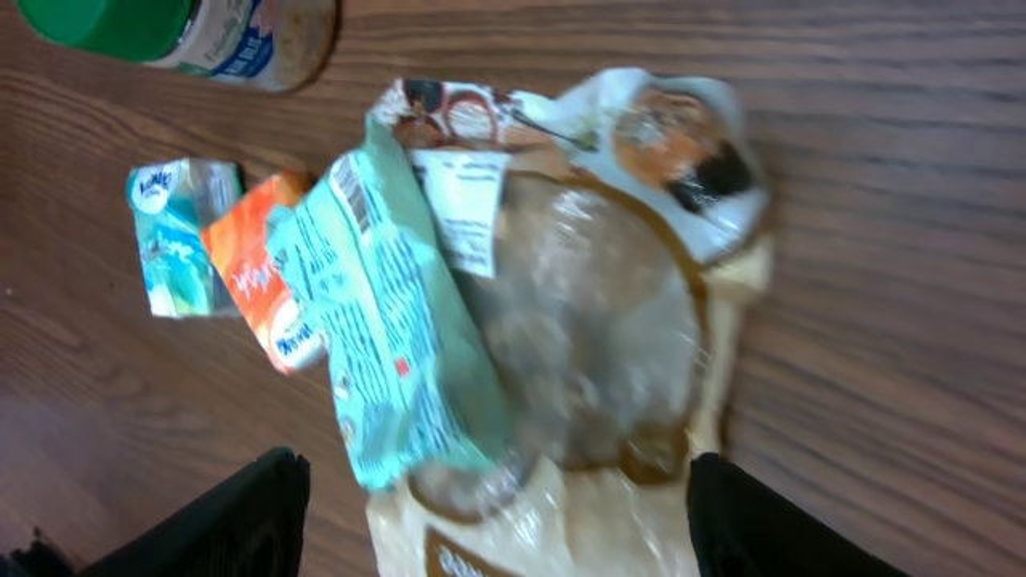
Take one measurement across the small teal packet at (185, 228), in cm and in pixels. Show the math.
Real size ≈ 7.6 cm
Opposite edges: (185, 157), (185, 318)
Size in the image = 318 − 157 = 161 px
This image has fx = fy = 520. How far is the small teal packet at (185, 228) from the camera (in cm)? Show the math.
Depth = focal length × real size ÷ size in the image = 520 × 7.6 ÷ 161 = 24.5 cm
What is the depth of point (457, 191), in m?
0.169
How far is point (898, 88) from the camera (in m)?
0.139
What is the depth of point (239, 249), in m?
0.219
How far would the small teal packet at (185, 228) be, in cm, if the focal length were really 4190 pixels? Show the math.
Depth = focal length × real size ÷ size in the image = 4190 × 7.6 ÷ 161 = 197.8 cm
